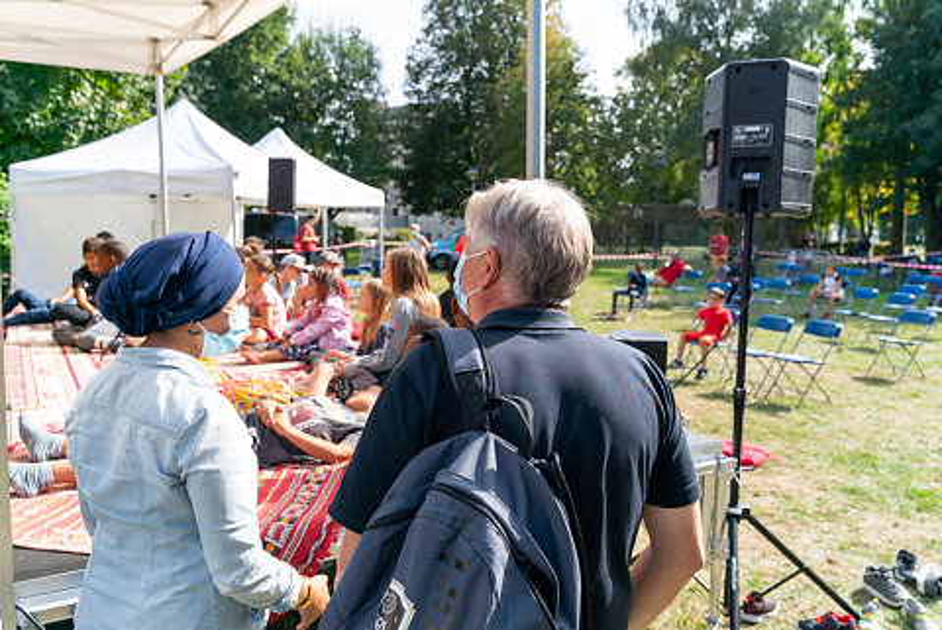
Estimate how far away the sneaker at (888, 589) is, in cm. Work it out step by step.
Edges: (864, 570), (906, 600)
Actual span across the view ≈ 25.7 cm
Apparent span = √((906 − 864)² + (600 − 570)²) = 52 px
Focal length ≈ 710 px
Distance = focal length × actual span ÷ apparent span = 710 × 25.7 ÷ 52 = 350.9 cm
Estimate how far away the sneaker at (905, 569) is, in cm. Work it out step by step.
Edges: (905, 549), (905, 584)
Actual span across the view ≈ 19.0 cm
Apparent span = 584 − 549 = 35 px
Distance = focal length × actual span ÷ apparent span = 710 × 19.0 ÷ 35 = 385.4 cm
